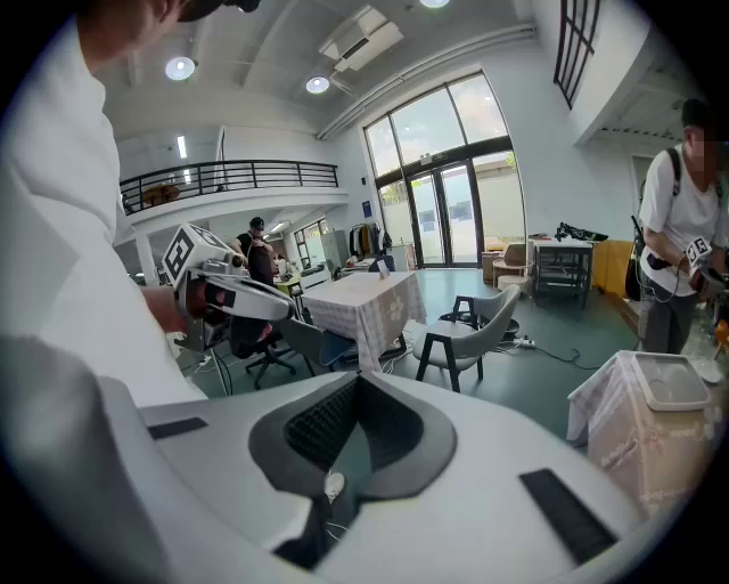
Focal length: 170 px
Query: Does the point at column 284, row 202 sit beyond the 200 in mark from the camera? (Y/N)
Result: N.
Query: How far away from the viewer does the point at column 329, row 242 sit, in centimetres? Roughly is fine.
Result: ~605 cm.
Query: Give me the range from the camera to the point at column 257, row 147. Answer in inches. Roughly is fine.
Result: ~134 in.
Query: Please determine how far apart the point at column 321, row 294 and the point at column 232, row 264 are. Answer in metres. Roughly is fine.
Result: ~1.11 m.
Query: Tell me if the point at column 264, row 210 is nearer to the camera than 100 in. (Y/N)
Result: N.
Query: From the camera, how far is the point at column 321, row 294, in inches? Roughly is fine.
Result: ~52 in.
